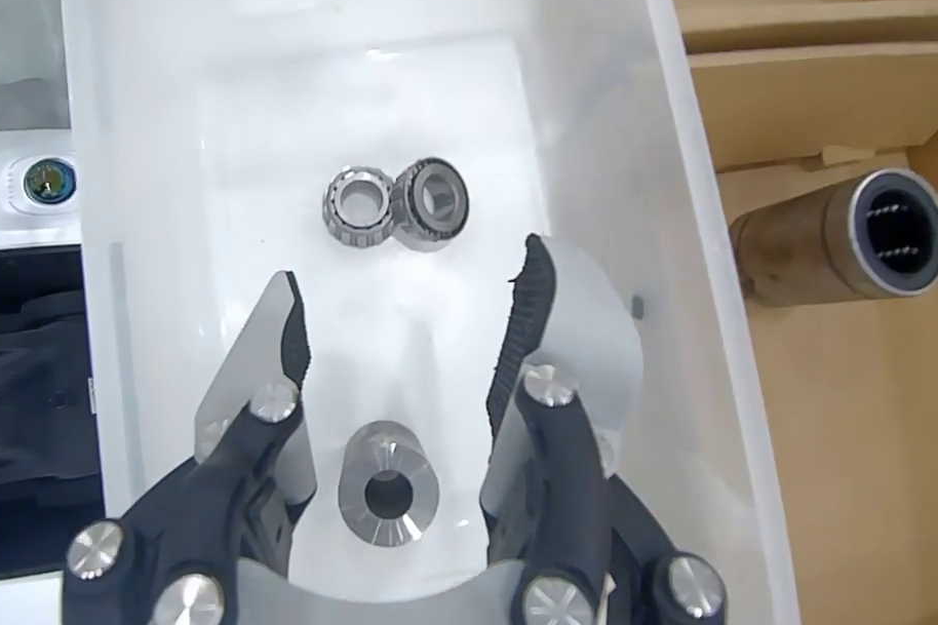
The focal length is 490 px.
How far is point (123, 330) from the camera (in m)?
0.14
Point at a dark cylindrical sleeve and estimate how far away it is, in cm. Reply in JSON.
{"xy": [844, 246], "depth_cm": 17.8}
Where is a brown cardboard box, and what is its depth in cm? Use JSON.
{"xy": [884, 422], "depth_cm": 23.5}
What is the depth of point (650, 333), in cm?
18.3
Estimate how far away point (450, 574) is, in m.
0.22
